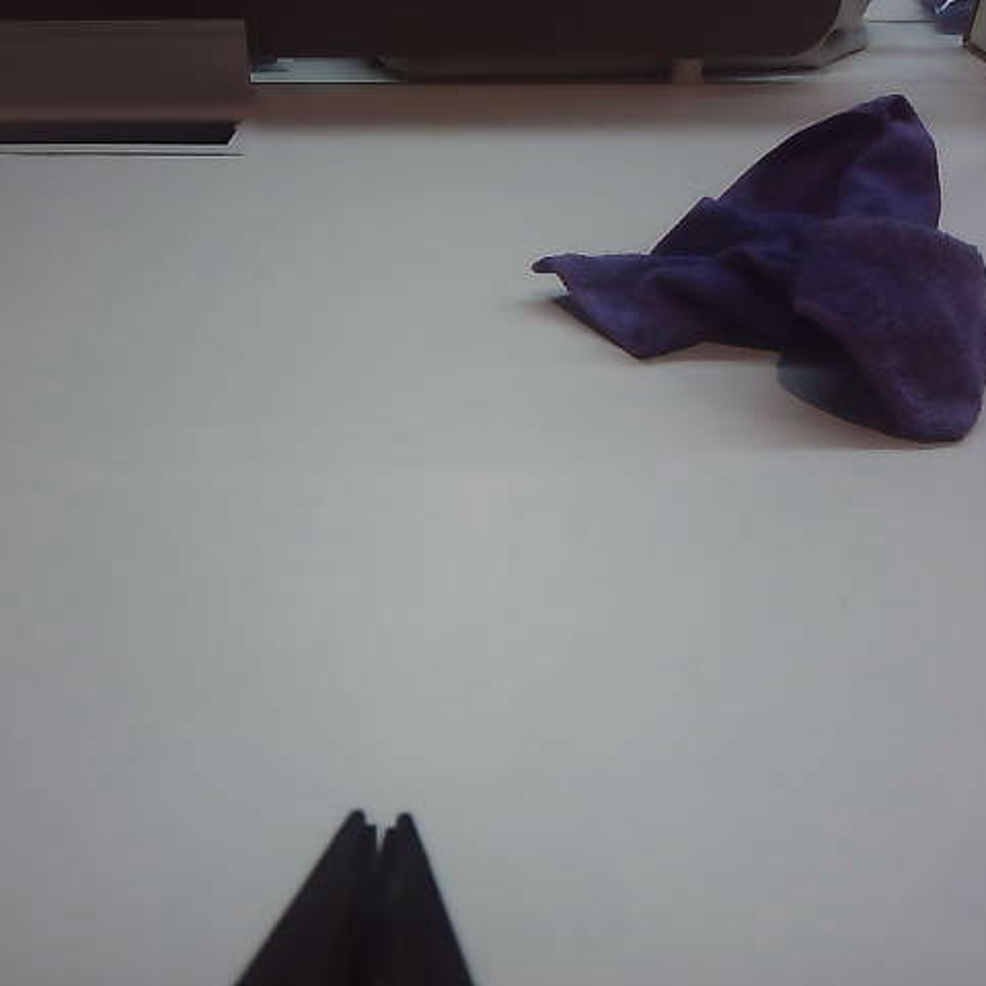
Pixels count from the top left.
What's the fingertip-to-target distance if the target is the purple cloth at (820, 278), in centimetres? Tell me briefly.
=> The purple cloth at (820, 278) is 31.4 cm away.
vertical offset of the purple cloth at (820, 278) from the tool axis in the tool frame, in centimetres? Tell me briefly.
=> Go 3.4 cm down.
